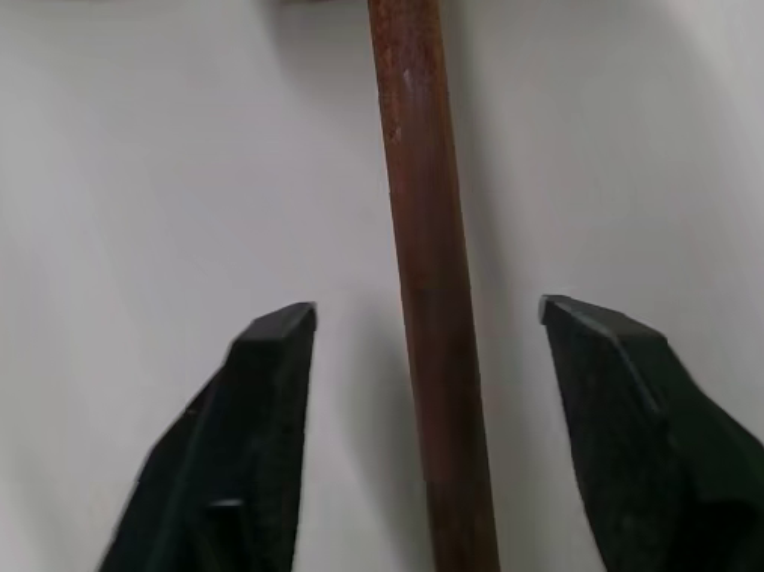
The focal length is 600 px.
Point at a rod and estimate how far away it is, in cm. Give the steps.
Pixel: (409, 100)
Endpoints: (398, 268), (466, 260)
Apparent span = sqrt((466 - 398)^2 + (268 - 260)^2) = 68 px
Actual span: about 1.2 cm
Depth = focal length * actual span / apparent span = 600 * 1.2 / 68 = 10.6 cm
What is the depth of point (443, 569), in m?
0.099
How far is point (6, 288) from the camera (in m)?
0.140
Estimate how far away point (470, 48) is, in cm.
14.0
